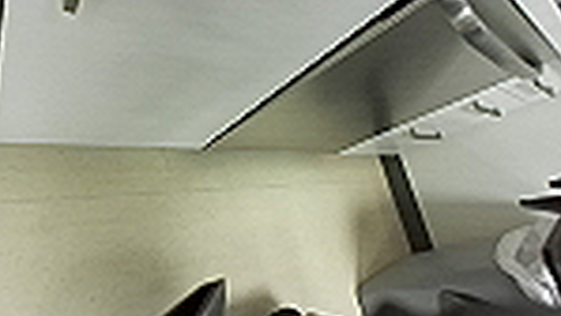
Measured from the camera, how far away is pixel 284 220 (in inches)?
47.62

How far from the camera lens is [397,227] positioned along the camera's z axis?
65.62 inches

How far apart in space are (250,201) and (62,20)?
80.5cm

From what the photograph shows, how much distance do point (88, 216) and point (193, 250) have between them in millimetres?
284

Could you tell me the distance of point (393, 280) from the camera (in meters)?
1.222

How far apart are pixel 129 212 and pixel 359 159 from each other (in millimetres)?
1114

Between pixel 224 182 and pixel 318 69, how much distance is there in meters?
0.570

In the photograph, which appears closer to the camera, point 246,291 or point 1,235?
point 1,235

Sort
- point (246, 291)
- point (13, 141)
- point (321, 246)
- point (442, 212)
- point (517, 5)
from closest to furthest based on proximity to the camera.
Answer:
point (517, 5)
point (13, 141)
point (246, 291)
point (321, 246)
point (442, 212)

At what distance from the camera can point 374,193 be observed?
164.8 centimetres

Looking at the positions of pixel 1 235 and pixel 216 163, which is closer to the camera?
pixel 1 235

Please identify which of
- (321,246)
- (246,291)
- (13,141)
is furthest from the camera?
(321,246)

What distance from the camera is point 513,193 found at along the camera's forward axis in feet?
4.479

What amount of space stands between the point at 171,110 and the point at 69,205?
1.142 ft

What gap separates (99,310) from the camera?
0.769 m

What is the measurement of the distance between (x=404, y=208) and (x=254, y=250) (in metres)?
0.921

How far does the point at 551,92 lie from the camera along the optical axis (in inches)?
45.98

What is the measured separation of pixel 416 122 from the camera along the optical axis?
1180mm

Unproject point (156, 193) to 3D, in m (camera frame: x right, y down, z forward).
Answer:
(-0.342, 0.098, 0.939)

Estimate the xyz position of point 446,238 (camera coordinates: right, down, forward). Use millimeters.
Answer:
(743, 364, 1557)

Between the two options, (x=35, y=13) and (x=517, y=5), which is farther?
(x=517, y=5)

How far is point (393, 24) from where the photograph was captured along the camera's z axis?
54.5cm

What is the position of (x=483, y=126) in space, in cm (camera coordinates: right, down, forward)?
(84.0, -13.3, 142.5)
